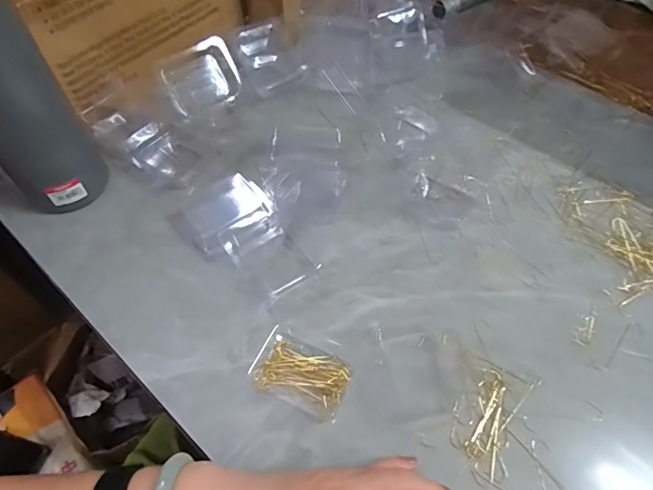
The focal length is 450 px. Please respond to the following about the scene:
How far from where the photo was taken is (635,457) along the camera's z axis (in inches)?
13.34

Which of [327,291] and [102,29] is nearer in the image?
[327,291]

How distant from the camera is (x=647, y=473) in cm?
33.3

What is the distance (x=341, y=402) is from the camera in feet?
1.17

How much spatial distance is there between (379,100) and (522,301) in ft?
0.99

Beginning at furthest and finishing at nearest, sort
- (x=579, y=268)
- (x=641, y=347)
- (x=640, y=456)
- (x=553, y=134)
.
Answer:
(x=553, y=134)
(x=579, y=268)
(x=641, y=347)
(x=640, y=456)

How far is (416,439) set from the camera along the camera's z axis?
0.34 m

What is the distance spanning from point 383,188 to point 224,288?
19.1 cm

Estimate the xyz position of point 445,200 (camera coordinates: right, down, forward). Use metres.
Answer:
(0.124, -0.047, 0.471)

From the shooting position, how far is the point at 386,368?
1.229 ft

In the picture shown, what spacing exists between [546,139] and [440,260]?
0.730 feet

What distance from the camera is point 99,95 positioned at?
0.51m

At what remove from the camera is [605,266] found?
0.43m

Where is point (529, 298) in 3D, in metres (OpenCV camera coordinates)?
(0.184, 0.049, 0.410)

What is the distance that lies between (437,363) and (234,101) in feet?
1.34

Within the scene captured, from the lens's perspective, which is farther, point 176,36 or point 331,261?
point 176,36

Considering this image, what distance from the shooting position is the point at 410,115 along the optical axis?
21.70 inches

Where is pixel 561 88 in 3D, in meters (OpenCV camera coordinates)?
(0.297, -0.197, 0.569)

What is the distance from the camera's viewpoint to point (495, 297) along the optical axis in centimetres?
41.1

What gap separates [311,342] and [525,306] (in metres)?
0.20

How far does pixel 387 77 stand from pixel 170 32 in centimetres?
27.3

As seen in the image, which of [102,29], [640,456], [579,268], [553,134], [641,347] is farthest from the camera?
[553,134]

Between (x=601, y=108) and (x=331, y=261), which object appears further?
(x=601, y=108)
